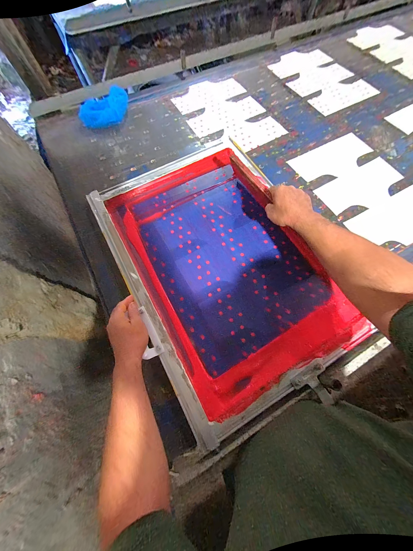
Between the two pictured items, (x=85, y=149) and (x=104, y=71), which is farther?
(x=104, y=71)

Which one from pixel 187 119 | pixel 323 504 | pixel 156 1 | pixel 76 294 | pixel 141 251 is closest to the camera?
pixel 323 504

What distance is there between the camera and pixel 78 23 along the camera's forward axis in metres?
1.145

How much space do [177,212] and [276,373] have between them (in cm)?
52.7

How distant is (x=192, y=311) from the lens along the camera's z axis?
50.4cm

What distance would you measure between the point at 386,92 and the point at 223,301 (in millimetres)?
1226

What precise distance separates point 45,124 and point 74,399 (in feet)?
3.858

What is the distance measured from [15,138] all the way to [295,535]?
214.0 cm

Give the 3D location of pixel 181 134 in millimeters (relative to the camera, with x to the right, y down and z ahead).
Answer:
(-96, -550, 743)

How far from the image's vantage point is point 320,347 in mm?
456

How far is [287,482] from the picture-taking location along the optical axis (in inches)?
13.58

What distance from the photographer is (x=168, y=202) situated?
0.628 meters

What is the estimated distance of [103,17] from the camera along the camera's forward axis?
1.198 metres

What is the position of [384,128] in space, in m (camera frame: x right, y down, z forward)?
(0.708, -0.585, 0.756)

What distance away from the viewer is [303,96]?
834 millimetres

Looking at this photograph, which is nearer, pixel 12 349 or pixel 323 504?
pixel 323 504

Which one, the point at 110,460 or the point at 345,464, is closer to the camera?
the point at 110,460

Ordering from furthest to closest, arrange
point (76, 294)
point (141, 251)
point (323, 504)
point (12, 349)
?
point (76, 294) → point (12, 349) → point (141, 251) → point (323, 504)

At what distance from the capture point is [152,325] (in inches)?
18.42

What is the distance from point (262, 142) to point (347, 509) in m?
0.982

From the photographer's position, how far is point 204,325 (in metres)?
0.494

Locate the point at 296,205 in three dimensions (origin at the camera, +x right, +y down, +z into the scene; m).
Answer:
(0.198, -0.155, 0.419)

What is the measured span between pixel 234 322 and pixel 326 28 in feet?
5.660
